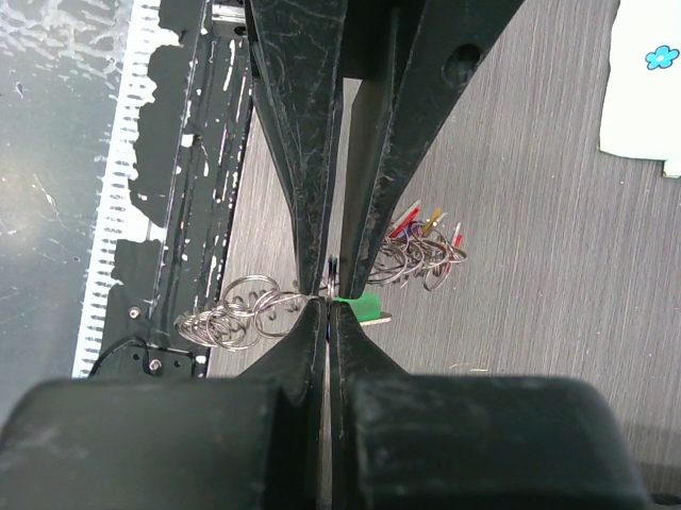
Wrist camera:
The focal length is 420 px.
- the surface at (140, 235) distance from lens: 406 millimetres.
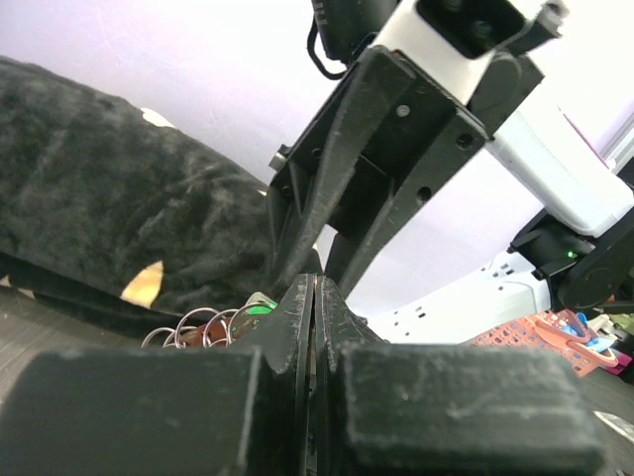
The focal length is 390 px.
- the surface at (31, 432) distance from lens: 30 millimetres.
